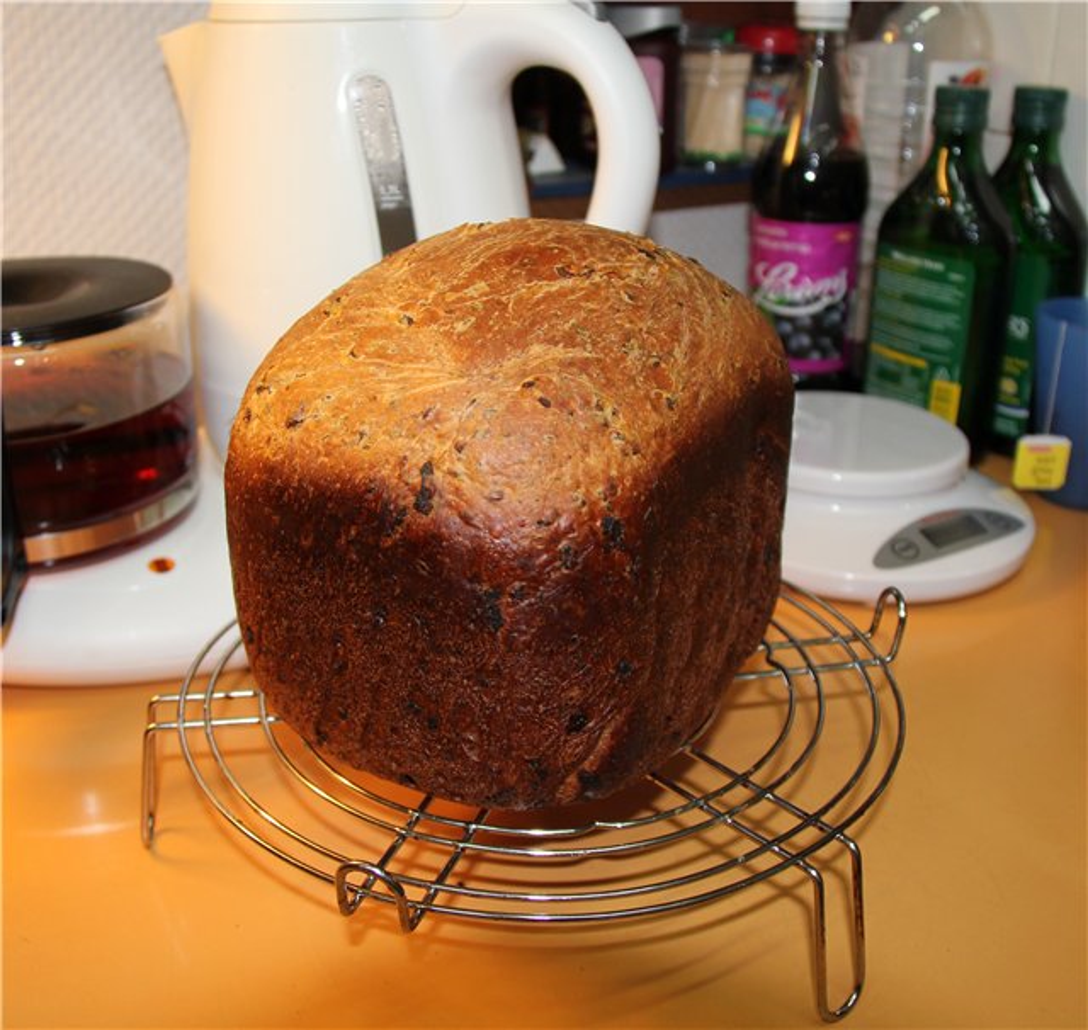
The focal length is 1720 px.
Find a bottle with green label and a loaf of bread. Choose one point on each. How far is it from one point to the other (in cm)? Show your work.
Bottle with green label: pixel (944, 276), depth ≈ 99.4 cm
Loaf of bread: pixel (512, 510), depth ≈ 63.5 cm
Difference across the image ≈ 27.9 cm
Depth difference = 99.4 - 63.5 = 35.9 cm
Straight-line distance = √(difference across the image² + depth difference²) = √(27.9² + 35.9²) = 45.5 cm
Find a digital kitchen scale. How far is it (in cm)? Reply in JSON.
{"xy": [893, 505], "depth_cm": 92.0}
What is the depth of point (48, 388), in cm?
84.3
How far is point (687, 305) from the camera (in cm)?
68.8
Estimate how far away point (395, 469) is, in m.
0.65
